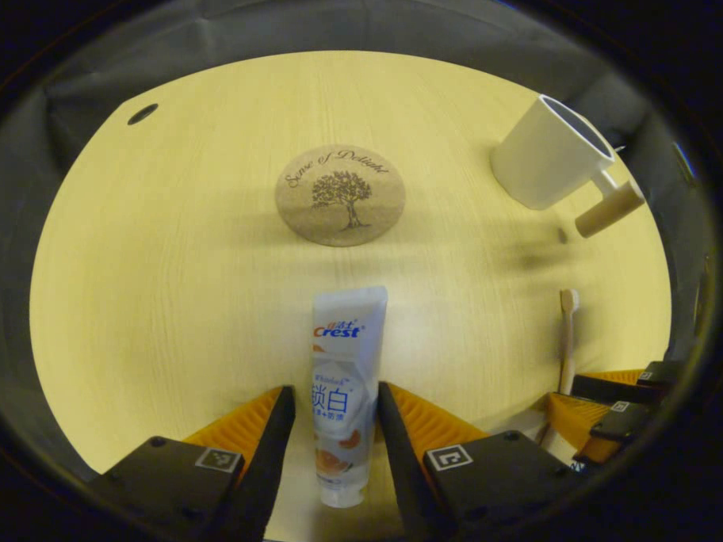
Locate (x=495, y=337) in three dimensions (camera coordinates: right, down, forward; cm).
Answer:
(10.4, 5.6, 17.0)

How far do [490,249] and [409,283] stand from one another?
0.081 meters

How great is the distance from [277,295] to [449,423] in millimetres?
138

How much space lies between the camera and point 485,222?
0.649 feet

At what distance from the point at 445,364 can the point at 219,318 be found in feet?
0.537

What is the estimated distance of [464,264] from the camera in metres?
0.184

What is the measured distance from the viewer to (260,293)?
164 millimetres

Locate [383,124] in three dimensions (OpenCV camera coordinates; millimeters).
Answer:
(27, -172, 223)

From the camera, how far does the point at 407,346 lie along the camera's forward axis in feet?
0.534

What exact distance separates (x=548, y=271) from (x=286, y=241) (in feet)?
0.766

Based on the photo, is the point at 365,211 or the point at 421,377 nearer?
the point at 421,377

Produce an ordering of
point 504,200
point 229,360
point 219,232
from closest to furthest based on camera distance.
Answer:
point 229,360 < point 219,232 < point 504,200

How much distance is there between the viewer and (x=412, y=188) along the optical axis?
200 mm

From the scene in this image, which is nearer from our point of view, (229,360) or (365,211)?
(229,360)

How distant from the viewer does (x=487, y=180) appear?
0.700 feet

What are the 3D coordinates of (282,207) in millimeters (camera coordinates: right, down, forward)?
(-60, -57, 184)

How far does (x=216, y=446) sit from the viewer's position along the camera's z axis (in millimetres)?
68

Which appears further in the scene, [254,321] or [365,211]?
[365,211]

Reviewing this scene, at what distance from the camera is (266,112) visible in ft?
0.720

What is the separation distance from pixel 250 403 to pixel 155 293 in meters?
0.129

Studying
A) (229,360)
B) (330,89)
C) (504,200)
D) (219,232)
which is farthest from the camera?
(330,89)

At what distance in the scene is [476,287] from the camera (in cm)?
18.0

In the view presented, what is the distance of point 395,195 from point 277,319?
5.51 inches
